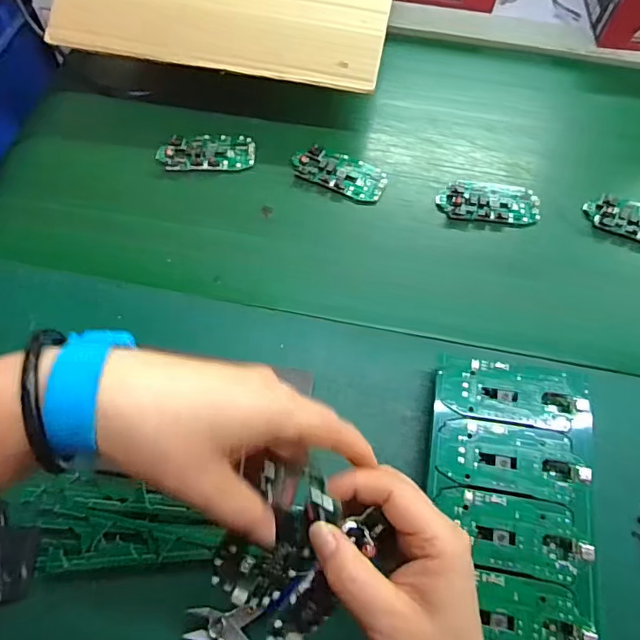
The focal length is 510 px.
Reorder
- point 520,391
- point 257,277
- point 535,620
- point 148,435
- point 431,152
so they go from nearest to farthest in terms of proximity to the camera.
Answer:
point 148,435, point 535,620, point 520,391, point 257,277, point 431,152

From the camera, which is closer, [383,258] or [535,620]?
[535,620]

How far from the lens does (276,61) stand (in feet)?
1.679

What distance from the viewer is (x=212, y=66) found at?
19.88 inches

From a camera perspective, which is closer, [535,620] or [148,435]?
[148,435]

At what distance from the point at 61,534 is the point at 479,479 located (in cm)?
29.7

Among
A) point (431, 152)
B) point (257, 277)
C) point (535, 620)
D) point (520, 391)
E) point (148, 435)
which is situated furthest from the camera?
point (431, 152)

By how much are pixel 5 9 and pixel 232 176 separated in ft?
1.542

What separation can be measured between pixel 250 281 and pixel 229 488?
26.7 cm

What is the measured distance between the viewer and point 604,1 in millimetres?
626

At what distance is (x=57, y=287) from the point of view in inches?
18.00

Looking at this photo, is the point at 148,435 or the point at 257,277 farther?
the point at 257,277

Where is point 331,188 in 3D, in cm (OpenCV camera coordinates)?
(1.1, -13.4, 50.9)

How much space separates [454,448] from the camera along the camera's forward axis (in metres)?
0.371

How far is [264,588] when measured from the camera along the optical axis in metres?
0.288

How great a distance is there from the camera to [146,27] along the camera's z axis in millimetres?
510

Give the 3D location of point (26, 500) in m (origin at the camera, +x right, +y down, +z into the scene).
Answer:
(-0.212, 0.130, 0.370)

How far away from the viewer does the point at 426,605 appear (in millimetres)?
241

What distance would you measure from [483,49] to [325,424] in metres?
0.578

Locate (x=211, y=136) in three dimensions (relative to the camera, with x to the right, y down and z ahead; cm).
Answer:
(-11.6, -19.8, 53.8)

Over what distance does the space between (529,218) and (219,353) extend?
329 mm

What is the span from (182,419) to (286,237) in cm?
30.8

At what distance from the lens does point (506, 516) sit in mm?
351
